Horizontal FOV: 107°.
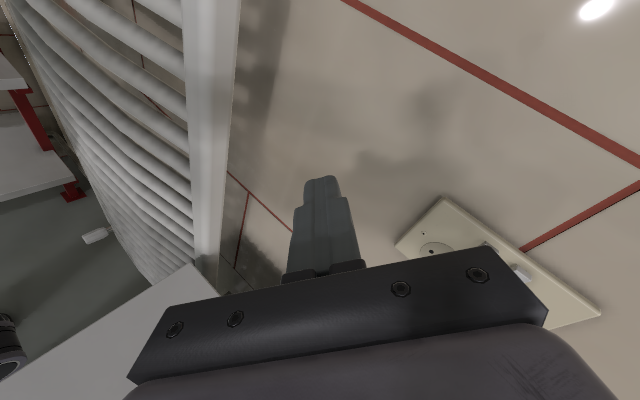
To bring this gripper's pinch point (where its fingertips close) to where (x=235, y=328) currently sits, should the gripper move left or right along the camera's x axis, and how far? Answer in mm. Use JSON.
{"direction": "left", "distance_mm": 25}

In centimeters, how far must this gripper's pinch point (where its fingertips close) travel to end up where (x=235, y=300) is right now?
9.5

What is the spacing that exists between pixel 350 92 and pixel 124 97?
0.893ft

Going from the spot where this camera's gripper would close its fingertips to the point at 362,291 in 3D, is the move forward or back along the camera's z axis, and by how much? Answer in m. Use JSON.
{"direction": "back", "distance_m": 0.093}

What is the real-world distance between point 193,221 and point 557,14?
0.431 metres

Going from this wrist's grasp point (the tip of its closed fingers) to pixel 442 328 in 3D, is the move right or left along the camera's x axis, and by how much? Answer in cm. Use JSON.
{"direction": "right", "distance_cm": 2.2}

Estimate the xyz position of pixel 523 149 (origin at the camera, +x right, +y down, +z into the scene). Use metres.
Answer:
(0.151, -0.038, 0.178)

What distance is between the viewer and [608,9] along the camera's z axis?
13.1cm

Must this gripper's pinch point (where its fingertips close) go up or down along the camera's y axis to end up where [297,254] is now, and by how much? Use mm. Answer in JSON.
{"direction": "down", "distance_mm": 23}

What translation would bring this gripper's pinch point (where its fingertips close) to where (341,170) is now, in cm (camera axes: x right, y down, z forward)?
(2.3, -3.3, 13.3)

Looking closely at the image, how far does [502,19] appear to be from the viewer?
15.6 cm

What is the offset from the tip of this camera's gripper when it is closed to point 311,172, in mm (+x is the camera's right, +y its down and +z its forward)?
(-14, -34, 163)

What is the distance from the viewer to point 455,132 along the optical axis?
0.653ft

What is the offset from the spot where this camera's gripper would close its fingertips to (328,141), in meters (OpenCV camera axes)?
(0.007, -0.066, 0.126)

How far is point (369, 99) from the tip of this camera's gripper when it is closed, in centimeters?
12.9

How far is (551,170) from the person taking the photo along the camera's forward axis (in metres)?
0.174

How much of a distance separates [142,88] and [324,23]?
0.202 m

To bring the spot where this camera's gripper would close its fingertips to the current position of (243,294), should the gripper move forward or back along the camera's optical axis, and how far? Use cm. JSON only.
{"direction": "back", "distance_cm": 8.4}

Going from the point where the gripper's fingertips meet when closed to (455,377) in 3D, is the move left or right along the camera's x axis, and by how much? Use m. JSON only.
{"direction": "right", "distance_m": 0.020}

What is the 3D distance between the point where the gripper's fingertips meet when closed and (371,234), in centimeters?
16.7
